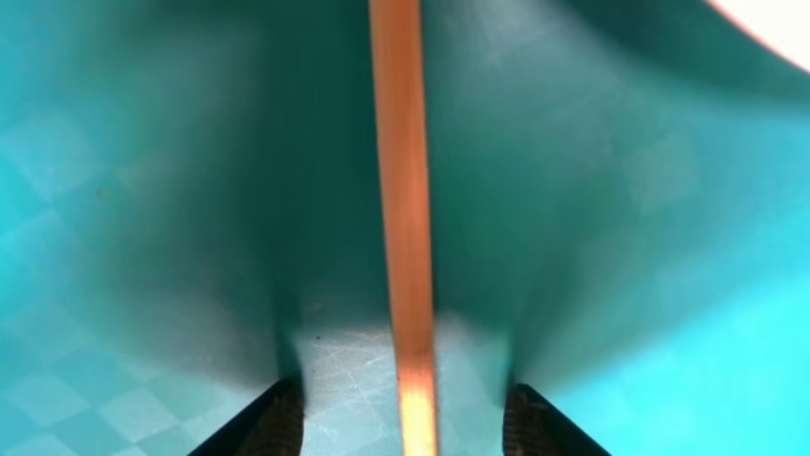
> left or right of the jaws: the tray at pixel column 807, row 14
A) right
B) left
A)
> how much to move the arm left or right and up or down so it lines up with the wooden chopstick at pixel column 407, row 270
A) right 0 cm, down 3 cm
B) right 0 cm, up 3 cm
B)
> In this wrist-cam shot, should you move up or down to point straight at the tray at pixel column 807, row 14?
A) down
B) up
B)
